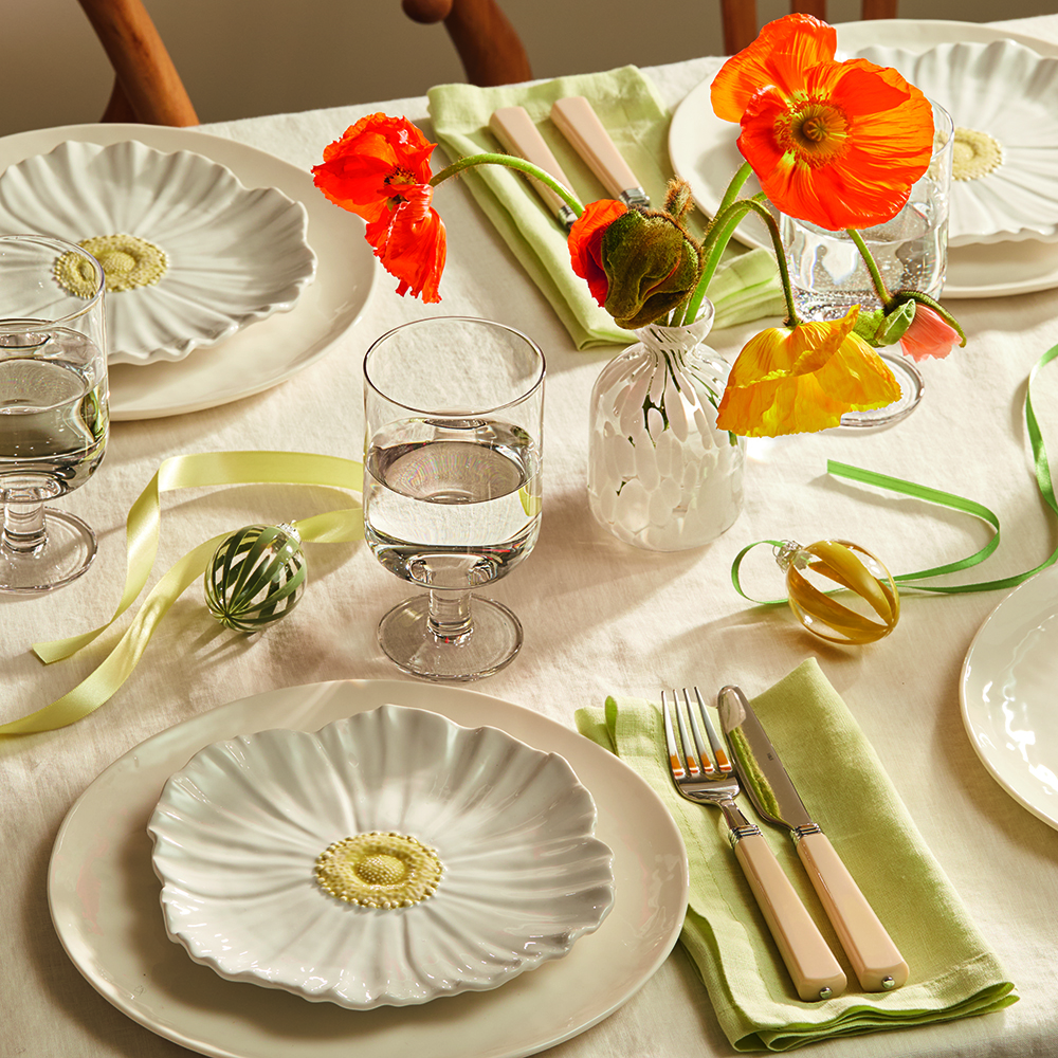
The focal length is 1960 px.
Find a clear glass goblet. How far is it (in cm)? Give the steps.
Pixel: (453, 485)
Endpoints: (450, 678), (456, 316)
Apparent size = √((456 - 450)² + (678 - 316)²) = 362 px
Physical size ≈ 17.4 cm
Distance = focal length · physical size / apparent size = 1960 · 17.4 / 362 = 94.2 cm
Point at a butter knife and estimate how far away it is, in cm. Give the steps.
Pixel: (810, 846)
Endpoints: (719, 692), (893, 986)
Apparent size = √((893 - 719)² + (986 - 692)²) = 342 px
Physical size ≈ 15.2 cm
Distance = focal length · physical size / apparent size = 1960 · 15.2 / 342 = 87.1 cm
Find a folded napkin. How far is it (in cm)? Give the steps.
Pixel: (862, 852)
Endpoints: (634, 699), (929, 1023)
Apparent size = √((929 - 634)² + (1023 - 699)²) = 438 px
Physical size ≈ 19.3 cm
Distance = focal length · physical size / apparent size = 1960 · 19.3 / 438 = 86.4 cm
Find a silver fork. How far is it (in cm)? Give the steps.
Pixel: (748, 846)
Endpoints: (663, 692), (828, 997)
Apparent size = √((828 - 663)² + (997 - 692)²) = 347 px
Physical size ≈ 15.3 cm
Distance = focal length · physical size / apparent size = 1960 · 15.3 / 347 = 86.4 cm
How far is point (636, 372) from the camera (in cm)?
102.0
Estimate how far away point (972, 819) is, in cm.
91.9
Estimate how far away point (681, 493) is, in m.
1.040
